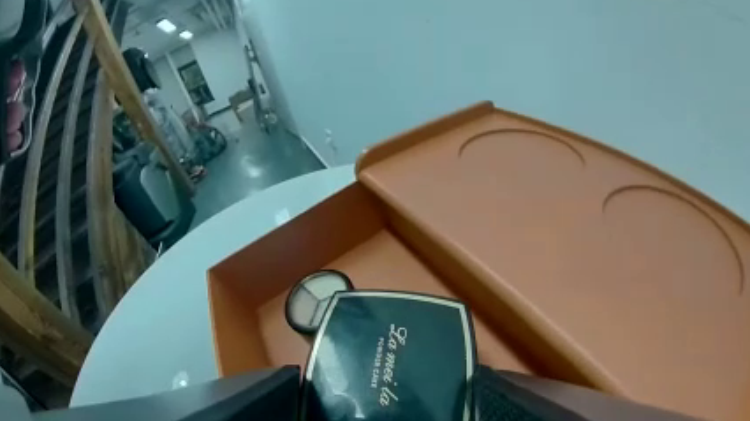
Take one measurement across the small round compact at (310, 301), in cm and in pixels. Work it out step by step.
Actual span ≈ 4.8 cm
Edges: (290, 326), (336, 271)
Span in pixels = √((336 - 290)² + (326 - 271)²) = 72 px
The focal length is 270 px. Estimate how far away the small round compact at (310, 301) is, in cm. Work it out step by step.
Distance = focal length × actual span / span in pixels = 270 × 4.8 / 72 = 18.0 cm
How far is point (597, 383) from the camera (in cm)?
6.7
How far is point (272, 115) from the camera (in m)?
3.175
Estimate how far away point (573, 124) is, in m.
0.240
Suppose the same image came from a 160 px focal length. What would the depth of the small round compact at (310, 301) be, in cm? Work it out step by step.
Distance = focal length × actual span / span in pixels = 160 × 4.8 / 72 = 10.7 cm
